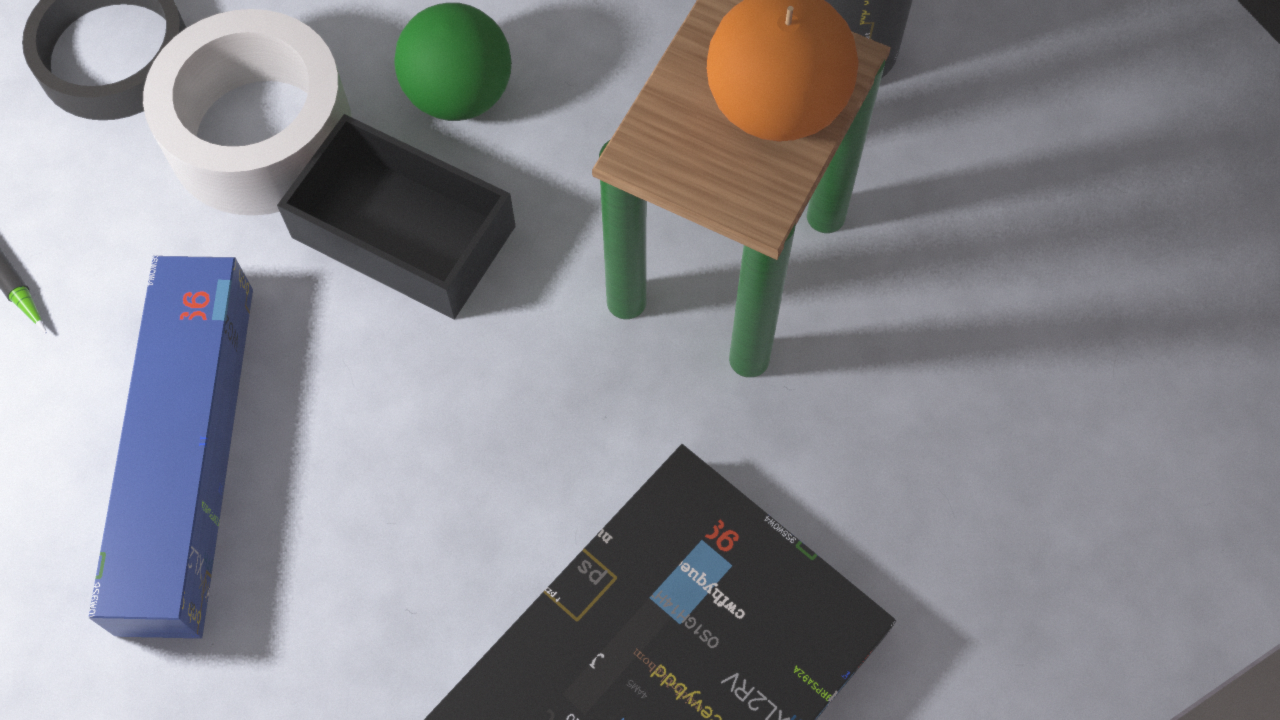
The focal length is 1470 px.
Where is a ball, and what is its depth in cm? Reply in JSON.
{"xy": [453, 61], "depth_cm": 81.2}
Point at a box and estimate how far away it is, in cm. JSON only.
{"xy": [173, 450], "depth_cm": 74.1}
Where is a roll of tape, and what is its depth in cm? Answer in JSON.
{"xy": [83, 97], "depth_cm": 84.7}
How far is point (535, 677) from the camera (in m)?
0.713
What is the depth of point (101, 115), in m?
0.864
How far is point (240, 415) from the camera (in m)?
0.793
